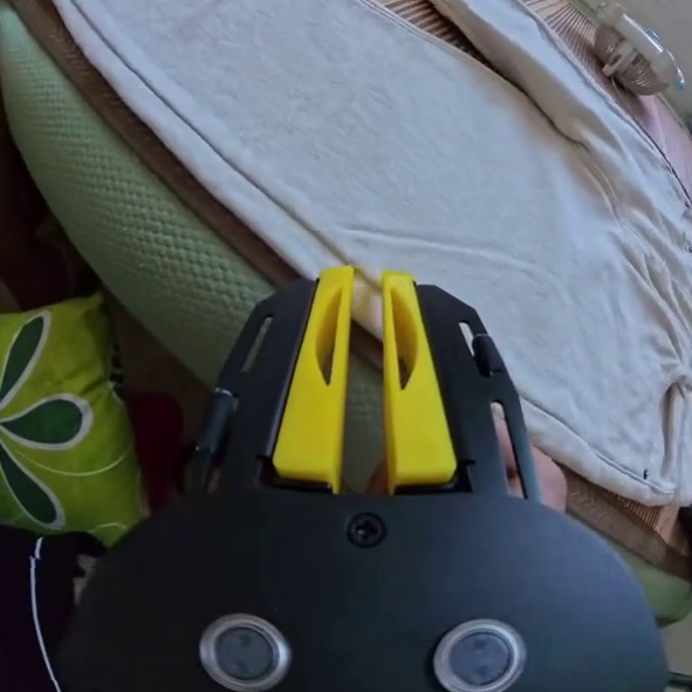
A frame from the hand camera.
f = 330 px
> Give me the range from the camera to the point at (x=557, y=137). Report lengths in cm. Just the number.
33.2
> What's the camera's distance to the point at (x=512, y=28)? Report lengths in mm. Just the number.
356
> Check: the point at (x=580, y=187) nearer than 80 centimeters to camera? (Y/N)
Y
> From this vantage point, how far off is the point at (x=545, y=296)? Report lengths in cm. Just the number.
28.2
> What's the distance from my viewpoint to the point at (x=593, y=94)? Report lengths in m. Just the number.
0.422
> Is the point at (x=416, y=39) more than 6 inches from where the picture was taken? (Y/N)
Y
